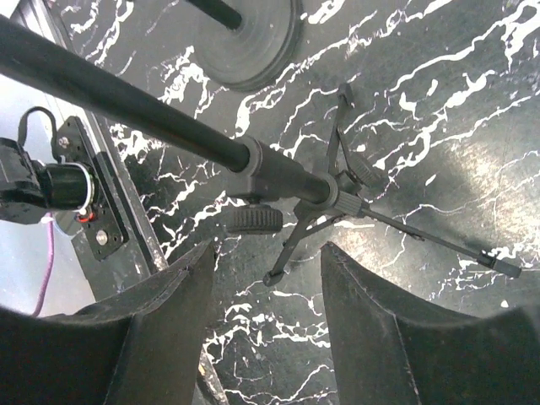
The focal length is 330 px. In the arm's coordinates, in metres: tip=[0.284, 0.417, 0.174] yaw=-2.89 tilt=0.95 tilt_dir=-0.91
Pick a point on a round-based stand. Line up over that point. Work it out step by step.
Round-based stand: pixel (242, 58)
Where the gripper would land: (354, 226)
Gap right in the picture ≈ -0.099 m
Gap up in the picture ≈ 0.152 m
Picture right, in the arm's axes = (cos(yaw), sin(yaw)) = (cos(-2.89), sin(-2.89)) = (-0.969, -0.249)
Picture up, in the arm's axes = (-sin(yaw), cos(yaw)) = (0.249, -0.969)
Move = gap right * picture right + gap up * picture up = -0.099 * (-0.969, -0.249) + 0.152 * (0.249, -0.969) = (0.134, -0.123) m
Target = tip + move = (0.284, 0.417) + (0.134, -0.123) = (0.418, 0.294) m
Distance to move = sqrt(0.134^2 + (-0.123)^2) = 0.182 m
Lined up before moving (within 0.02 m)? 0.182 >= 0.02, so no
